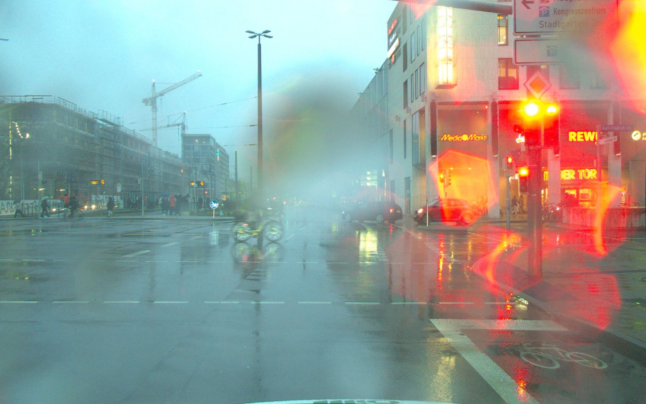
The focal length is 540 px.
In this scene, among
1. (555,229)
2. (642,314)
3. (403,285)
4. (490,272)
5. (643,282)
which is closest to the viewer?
(642,314)

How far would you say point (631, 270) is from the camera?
1077 cm

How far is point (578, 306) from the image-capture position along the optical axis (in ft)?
25.6

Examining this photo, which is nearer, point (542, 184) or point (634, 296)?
point (634, 296)

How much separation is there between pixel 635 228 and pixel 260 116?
99.7 ft

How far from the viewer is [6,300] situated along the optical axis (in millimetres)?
7754

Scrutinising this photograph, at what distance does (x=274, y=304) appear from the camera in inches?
313

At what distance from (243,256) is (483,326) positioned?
42.0 ft

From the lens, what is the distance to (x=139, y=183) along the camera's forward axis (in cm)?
4516

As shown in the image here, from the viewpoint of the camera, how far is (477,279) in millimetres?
10659

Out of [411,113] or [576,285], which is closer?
[576,285]

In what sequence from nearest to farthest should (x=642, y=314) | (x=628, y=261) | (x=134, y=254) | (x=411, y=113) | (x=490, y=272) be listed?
(x=642, y=314), (x=490, y=272), (x=628, y=261), (x=134, y=254), (x=411, y=113)

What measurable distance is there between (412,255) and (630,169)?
20672mm

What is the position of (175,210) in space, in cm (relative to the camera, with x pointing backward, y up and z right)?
(-4588, -96, -1294)

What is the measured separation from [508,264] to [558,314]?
18.0 feet

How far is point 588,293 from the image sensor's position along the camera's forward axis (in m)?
8.67

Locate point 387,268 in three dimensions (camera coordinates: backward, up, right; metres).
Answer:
(-56.35, -6.94, 6.14)

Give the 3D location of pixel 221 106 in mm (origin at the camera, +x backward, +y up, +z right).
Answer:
(-38942, 6289, -7674)

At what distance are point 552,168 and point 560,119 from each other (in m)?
4.04

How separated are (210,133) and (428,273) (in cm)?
2073

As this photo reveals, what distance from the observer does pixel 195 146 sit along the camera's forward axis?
1527 inches

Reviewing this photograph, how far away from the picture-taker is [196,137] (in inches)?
1528
